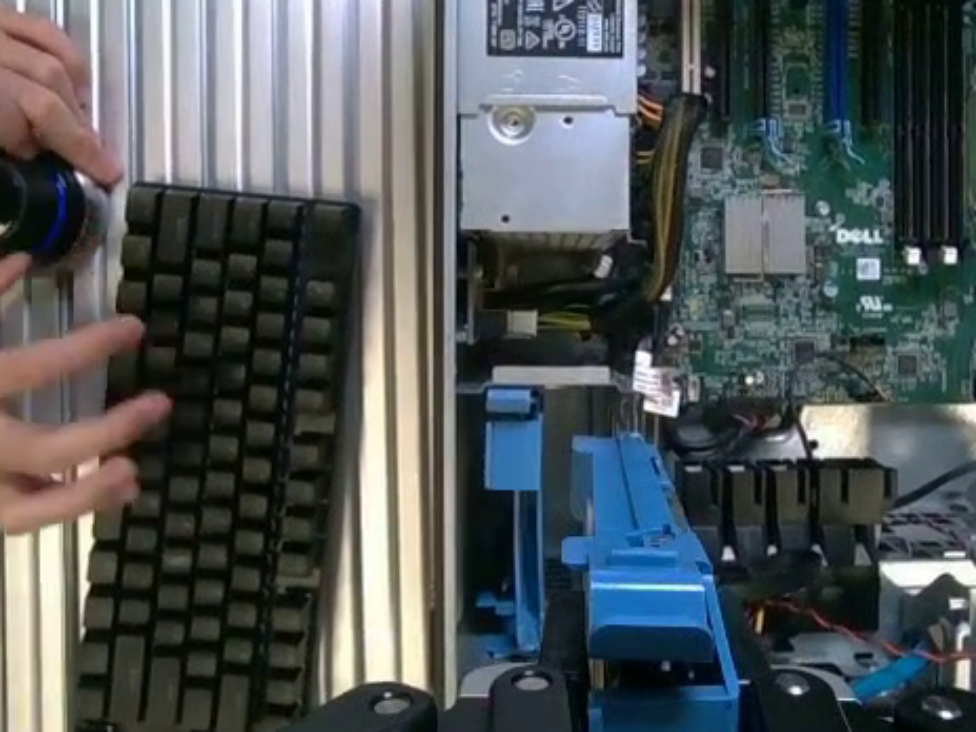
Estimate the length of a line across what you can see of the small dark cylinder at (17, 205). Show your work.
Physical size: about 4.9 cm
Edge pixels: (16, 252), (19, 158)
Size in the image = sqrt((19 - 16)^2 + (252 - 158)^2) = 94 px
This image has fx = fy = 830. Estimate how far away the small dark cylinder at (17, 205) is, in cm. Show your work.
Distance from the camera = focal length * physical size / size in the image = 830 * 4.9 / 94 = 43.3 cm
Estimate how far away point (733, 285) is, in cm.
46.0
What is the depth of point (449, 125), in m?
0.303
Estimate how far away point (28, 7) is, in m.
0.468
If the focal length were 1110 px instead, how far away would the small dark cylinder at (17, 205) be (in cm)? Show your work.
Distance from the camera = focal length * physical size / size in the image = 1110 * 4.9 / 94 = 57.9 cm
